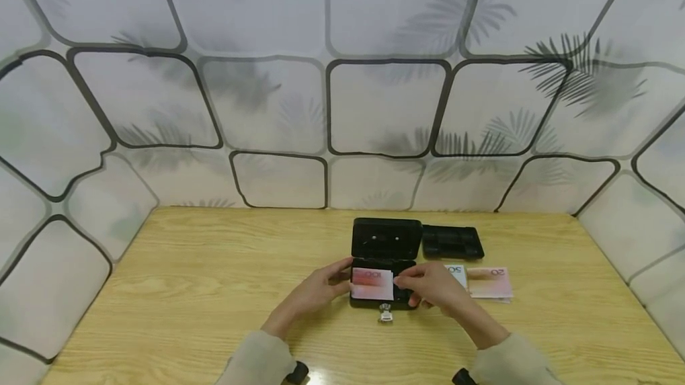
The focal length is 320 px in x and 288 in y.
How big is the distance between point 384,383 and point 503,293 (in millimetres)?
282

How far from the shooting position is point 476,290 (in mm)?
595

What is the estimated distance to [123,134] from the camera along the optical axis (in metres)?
0.579

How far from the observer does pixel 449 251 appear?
2.131 ft

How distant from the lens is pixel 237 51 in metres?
0.475

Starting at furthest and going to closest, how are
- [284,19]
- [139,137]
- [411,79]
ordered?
[139,137], [411,79], [284,19]

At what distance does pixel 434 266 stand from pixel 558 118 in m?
0.372

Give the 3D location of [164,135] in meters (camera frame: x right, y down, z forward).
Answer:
(-0.325, -0.115, 0.593)

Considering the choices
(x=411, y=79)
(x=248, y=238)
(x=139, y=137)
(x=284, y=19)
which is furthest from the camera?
(x=248, y=238)

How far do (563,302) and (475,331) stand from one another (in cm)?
27.5

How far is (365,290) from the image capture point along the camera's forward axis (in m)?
0.576

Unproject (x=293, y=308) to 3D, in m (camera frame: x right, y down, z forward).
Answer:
(-0.072, 0.190, 0.468)

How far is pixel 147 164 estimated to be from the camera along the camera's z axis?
2.094ft

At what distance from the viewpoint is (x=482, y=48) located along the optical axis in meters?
0.485

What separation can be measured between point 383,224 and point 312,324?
0.230 meters

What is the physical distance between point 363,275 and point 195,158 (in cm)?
41.1

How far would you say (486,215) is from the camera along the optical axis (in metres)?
0.743

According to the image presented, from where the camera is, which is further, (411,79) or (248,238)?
(248,238)

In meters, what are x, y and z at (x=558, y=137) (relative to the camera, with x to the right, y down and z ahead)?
(0.405, -0.113, 0.611)

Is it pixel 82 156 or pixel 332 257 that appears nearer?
pixel 82 156

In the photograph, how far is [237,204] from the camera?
738mm

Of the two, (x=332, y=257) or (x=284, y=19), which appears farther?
(x=332, y=257)

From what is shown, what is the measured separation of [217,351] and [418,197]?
505 millimetres
